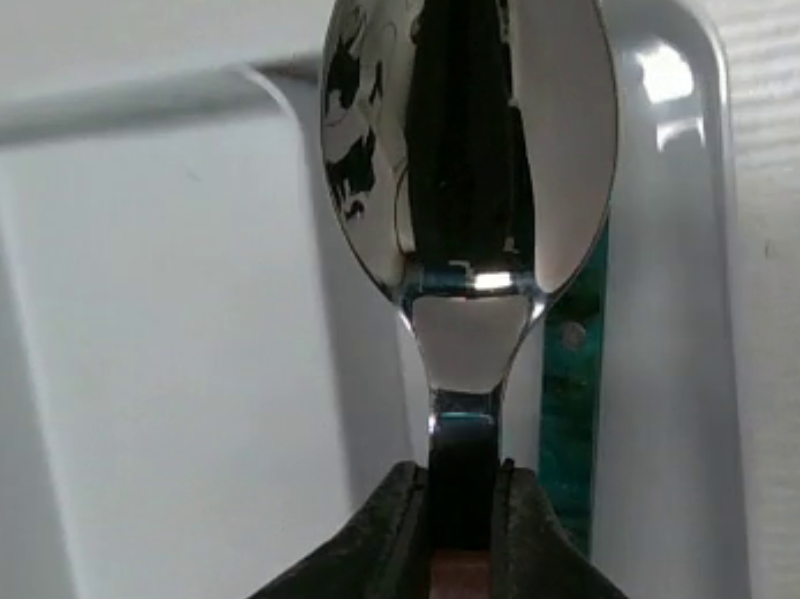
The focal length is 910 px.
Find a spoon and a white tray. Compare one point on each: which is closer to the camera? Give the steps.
Spoon: pixel (466, 63), depth ≈ 12.5 cm
White tray: pixel (97, 374), depth ≈ 23.0 cm
Compare the depths: 12.5 < 23.0
Answer: spoon
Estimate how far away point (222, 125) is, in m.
0.208
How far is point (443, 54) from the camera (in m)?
0.124
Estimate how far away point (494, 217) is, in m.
0.131
